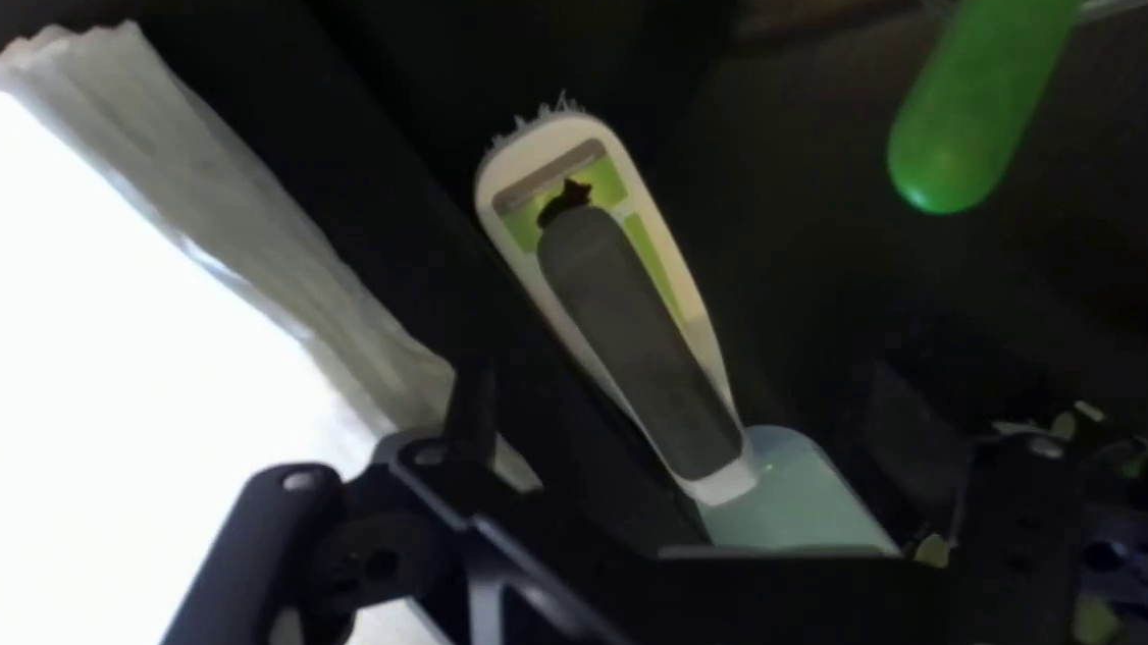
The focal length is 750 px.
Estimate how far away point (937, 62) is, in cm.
12.2
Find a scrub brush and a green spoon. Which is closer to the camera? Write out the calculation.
Scrub brush: at (625, 321), depth: about 17.1 cm
Green spoon: at (997, 77), depth: about 12.1 cm
Comparison: 12.1 < 17.1
Closer: green spoon
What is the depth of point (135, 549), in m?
0.140
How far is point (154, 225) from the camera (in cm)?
11.4
